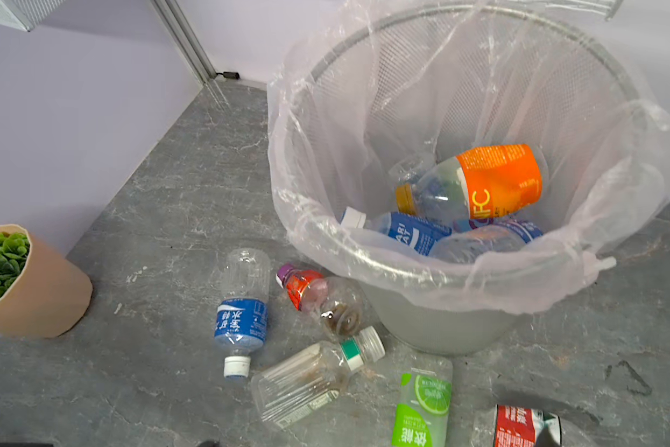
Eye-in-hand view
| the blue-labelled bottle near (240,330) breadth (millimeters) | 64 |
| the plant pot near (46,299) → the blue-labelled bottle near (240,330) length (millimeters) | 296 |
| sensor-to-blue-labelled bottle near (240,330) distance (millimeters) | 464 |
